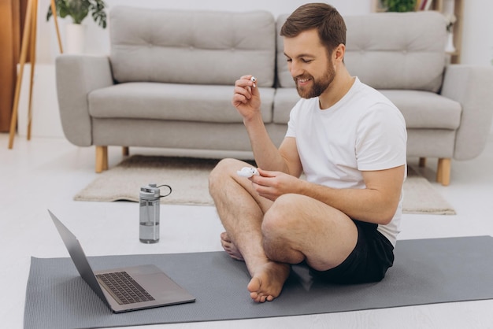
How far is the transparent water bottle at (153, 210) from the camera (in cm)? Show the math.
Endpoints: (156, 184), (152, 243)
Physical span ≈ 21.4 cm
Span in the image = √((156 - 152)² + (243 - 184)²) = 59 px
Focal length ≈ 650 px
Depth = focal length × physical span / span in the image = 650 × 21.4 / 59 = 235.8 cm
